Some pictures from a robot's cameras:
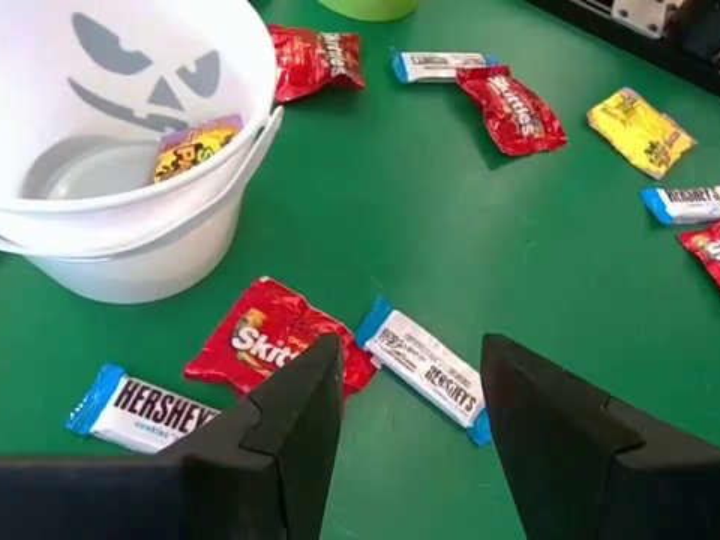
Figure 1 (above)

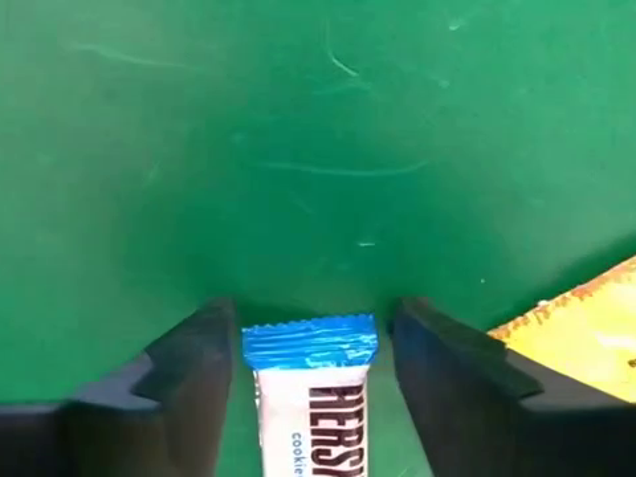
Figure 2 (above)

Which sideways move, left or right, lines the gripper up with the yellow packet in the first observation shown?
right
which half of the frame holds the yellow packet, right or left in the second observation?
right
